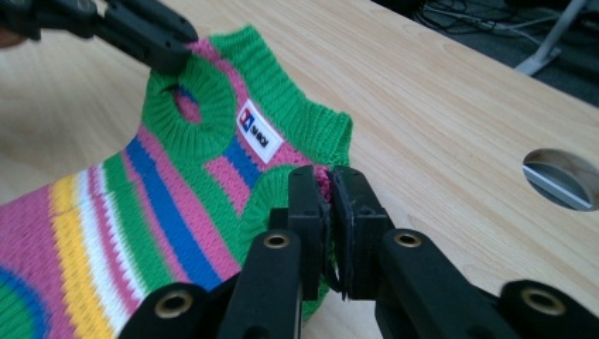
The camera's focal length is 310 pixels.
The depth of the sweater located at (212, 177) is 173 mm.
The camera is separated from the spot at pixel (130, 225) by 177 mm.
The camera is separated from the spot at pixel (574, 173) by 212 mm.
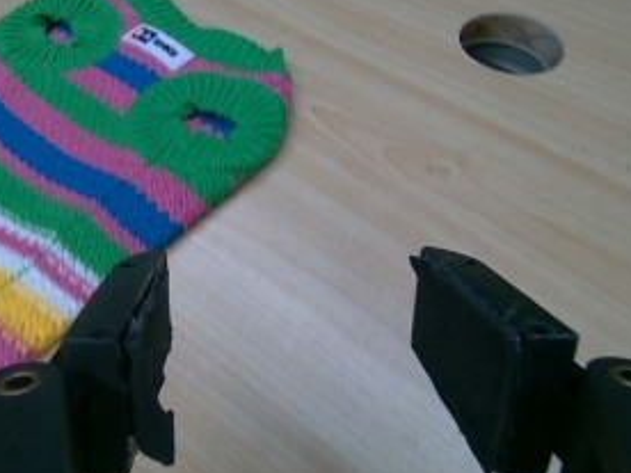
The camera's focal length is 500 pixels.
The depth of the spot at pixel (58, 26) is 241 mm.
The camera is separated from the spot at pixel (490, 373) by 77 mm.
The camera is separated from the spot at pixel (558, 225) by 203 mm.
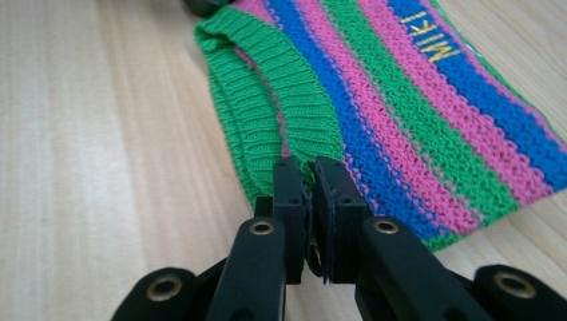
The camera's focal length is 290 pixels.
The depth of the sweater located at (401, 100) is 116 mm.
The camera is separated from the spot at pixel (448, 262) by 111 mm.
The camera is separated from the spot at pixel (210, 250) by 108 mm.
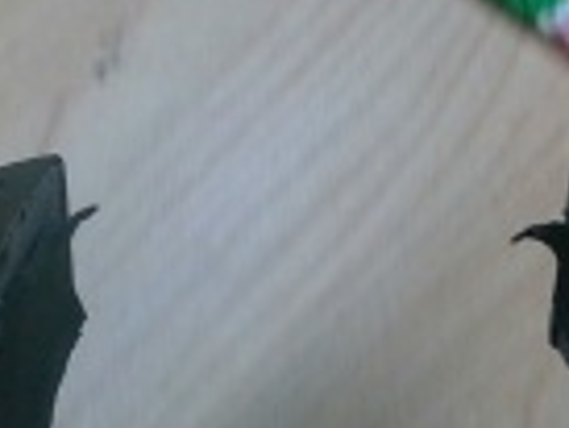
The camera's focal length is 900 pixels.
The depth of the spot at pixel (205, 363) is 144 mm.
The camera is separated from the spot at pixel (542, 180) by 162 mm.
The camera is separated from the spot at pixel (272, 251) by 154 mm.
